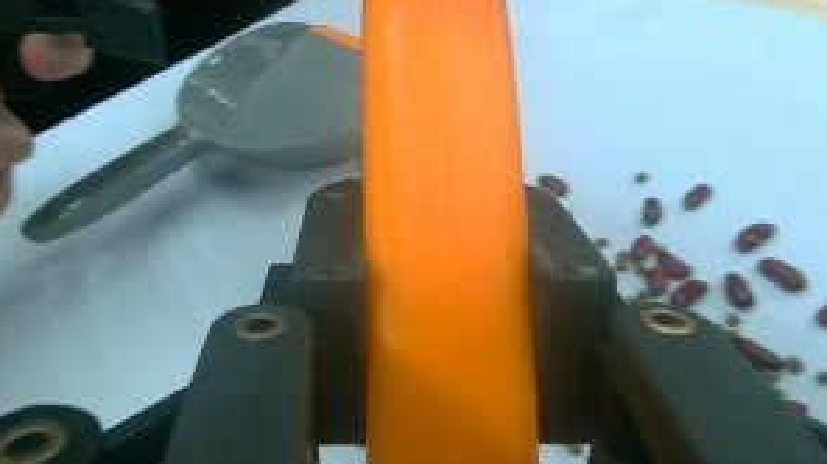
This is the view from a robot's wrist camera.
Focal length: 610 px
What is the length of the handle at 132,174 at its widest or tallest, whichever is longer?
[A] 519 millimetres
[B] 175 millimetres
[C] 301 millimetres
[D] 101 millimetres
D

